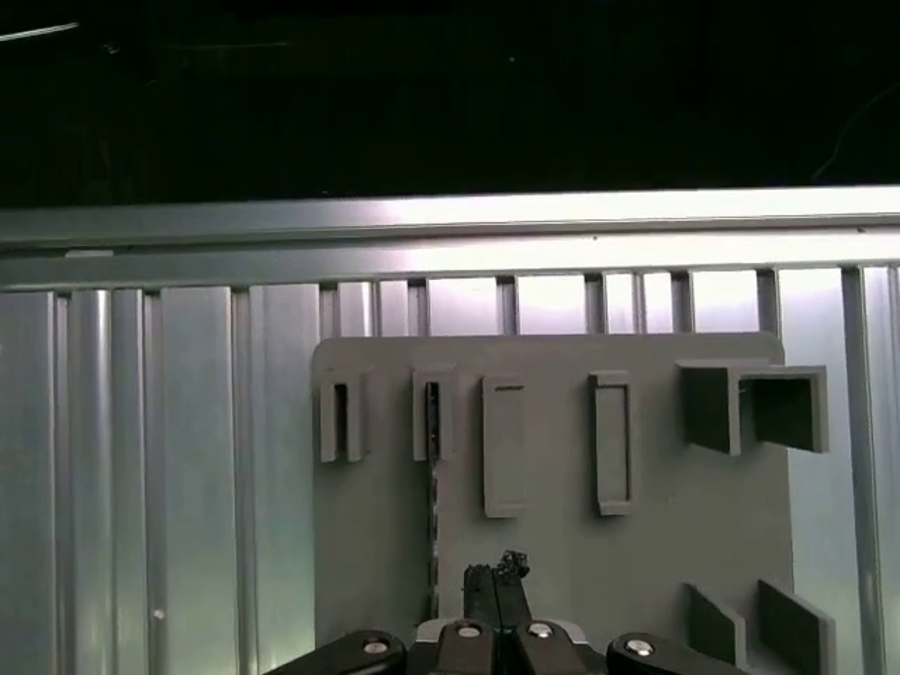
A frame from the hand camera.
**Question:** what's the real distance the grey plastic block @ (504, 421) to the grey holder block @ (779, 418)
I need it in cm. No need to be exact.
**Answer:** 11 cm

**Question:** The grey plastic block @ (504, 421) — how wide is it in reality? I need it in cm. No need to be exact.
**Answer:** 2 cm

**Question:** How far away from the viewer does the grey plastic block @ (504, 421) sit? I need it in cm. No need to be exact.
**Answer:** 23 cm

**Question:** Actual length of the grey plastic block @ (504, 421), please. I need it in cm. No need to be exact.
**Answer:** 6 cm

**Question:** Depth of the grey holder block @ (779, 418) from the viewer? I need it in cm. No need to be exact.
**Answer:** 23 cm

